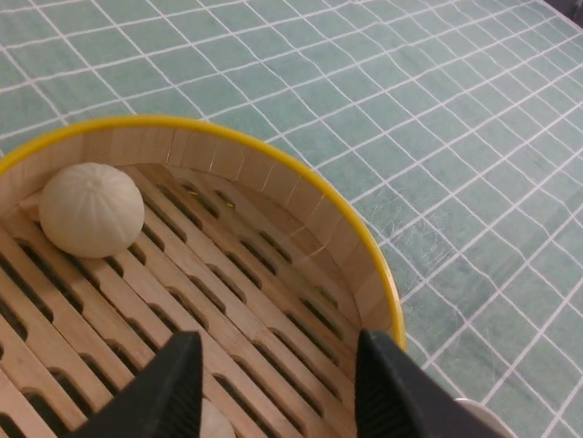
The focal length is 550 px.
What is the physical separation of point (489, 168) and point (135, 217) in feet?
1.072

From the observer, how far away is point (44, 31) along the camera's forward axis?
394mm

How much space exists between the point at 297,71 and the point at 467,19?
0.286 meters

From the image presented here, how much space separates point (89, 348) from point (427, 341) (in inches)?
8.07

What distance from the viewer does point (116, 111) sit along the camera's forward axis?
370 millimetres

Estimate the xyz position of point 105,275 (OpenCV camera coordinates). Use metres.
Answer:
(-0.092, 0.028, 0.266)

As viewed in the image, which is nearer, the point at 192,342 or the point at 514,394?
the point at 192,342

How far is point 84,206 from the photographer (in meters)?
0.266

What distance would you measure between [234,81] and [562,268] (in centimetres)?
29.3

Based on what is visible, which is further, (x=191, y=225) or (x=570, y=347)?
(x=570, y=347)

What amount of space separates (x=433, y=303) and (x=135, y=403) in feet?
1.019

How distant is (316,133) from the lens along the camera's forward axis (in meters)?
0.432

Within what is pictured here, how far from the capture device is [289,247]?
1.041 feet

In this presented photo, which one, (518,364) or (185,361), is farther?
(518,364)

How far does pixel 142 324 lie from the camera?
0.839 feet

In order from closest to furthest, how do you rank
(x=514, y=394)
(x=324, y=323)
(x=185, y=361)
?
(x=185, y=361)
(x=324, y=323)
(x=514, y=394)

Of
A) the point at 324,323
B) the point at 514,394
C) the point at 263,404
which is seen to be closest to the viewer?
the point at 263,404

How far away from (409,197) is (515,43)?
1.121 feet

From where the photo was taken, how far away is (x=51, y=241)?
0.265 metres

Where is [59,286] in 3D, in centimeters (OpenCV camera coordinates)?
(-11.2, 3.2, 25.9)

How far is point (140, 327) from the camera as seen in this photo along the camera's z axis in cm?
25.6

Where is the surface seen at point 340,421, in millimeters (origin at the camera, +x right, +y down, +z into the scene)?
(23, 96, 261)

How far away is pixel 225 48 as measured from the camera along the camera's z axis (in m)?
0.457
